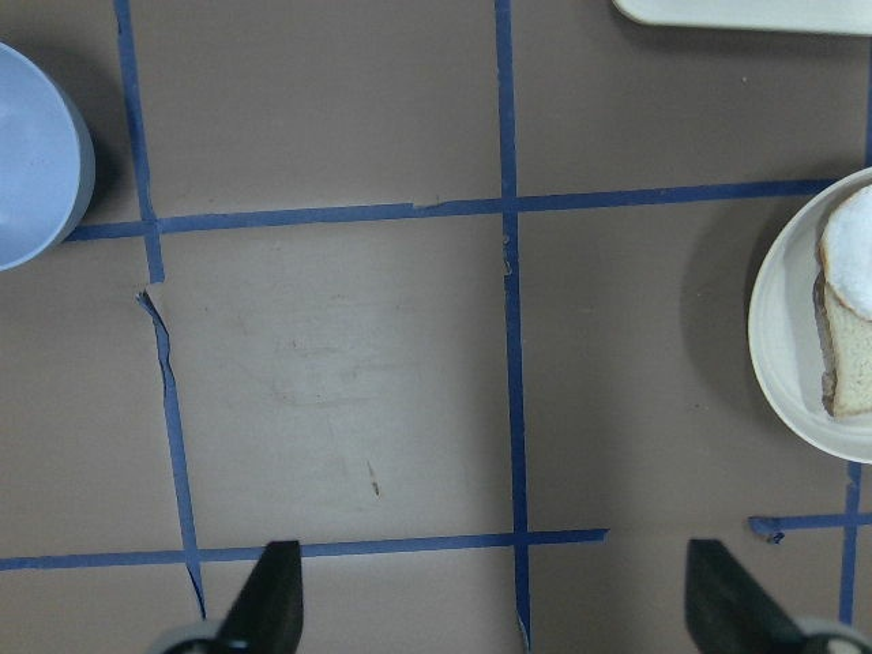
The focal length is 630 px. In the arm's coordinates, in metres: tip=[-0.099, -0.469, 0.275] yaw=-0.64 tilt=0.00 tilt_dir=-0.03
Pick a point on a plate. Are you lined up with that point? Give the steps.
Plate: at (782, 326)
Going straight down, the gripper lands at: (459, 367)
Gap right in the picture ≈ 0.219 m
Gap up in the picture ≈ 0.026 m
Picture right, in the arm's axes = (cos(yaw), sin(yaw)) = (cos(-0.64), sin(-0.64)) = (0.802, -0.597)
Picture up, in the arm's axes = (-sin(yaw), cos(yaw)) = (0.597, 0.802)
Move = gap right × picture right + gap up × picture up = 0.219 × (0.802, -0.597) + 0.026 × (0.597, 0.802) = (0.191, -0.110) m
Goal = tip + move = (-0.099, -0.469) + (0.191, -0.110) = (0.092, -0.579) m
Length of the move = √(0.191² + (-0.110)²) = 0.220 m
Lined up (within 0.02 m)? 0.220 ≥ 0.02, so no
